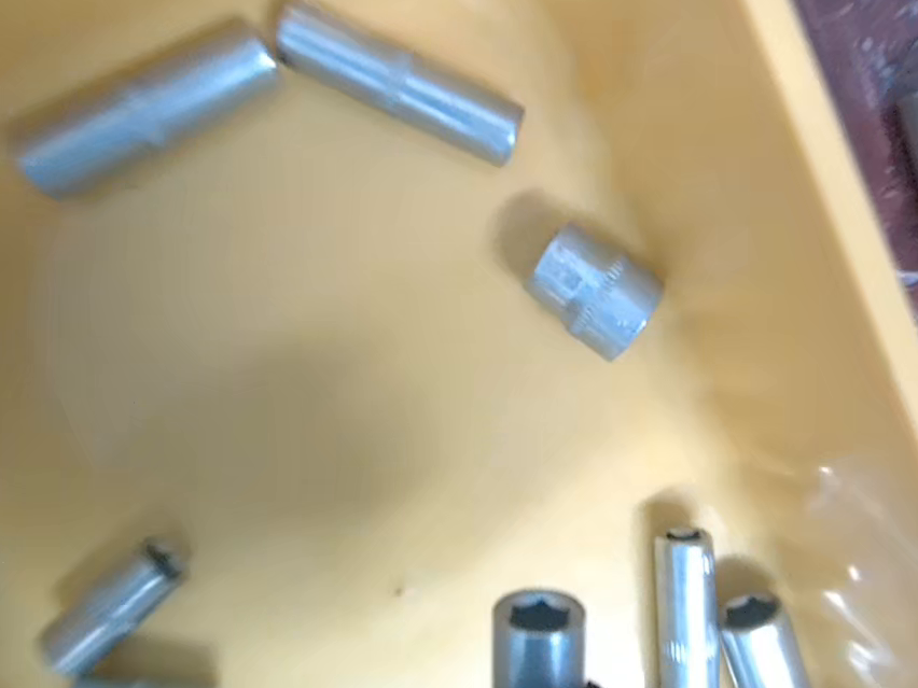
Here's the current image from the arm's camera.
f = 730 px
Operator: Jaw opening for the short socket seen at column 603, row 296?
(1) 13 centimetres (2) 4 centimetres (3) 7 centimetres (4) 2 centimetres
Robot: (4) 2 centimetres
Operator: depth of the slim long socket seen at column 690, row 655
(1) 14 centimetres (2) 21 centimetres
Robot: (1) 14 centimetres
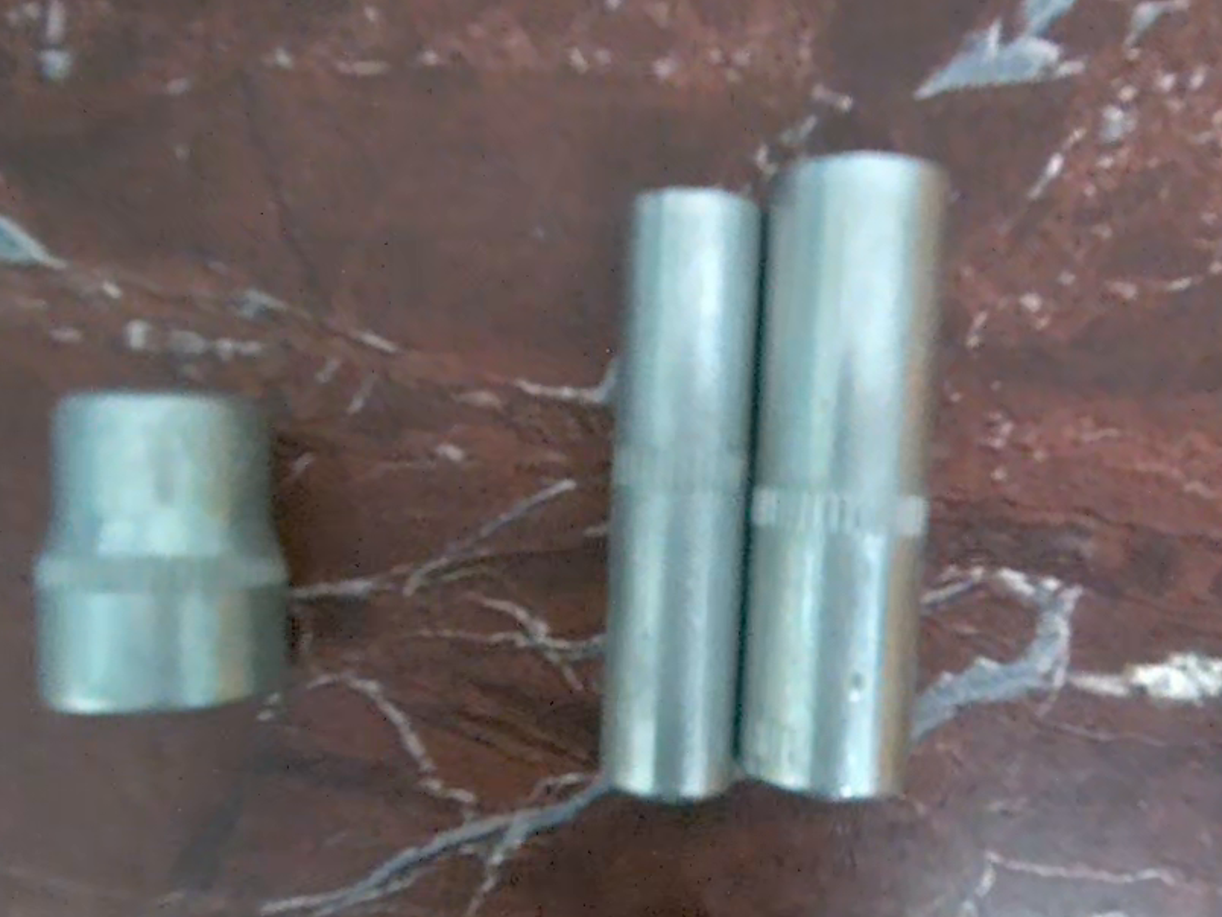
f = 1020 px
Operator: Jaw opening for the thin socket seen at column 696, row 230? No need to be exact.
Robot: 1 centimetre
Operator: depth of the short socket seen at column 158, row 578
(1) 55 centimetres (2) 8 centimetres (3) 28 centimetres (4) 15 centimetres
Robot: (2) 8 centimetres
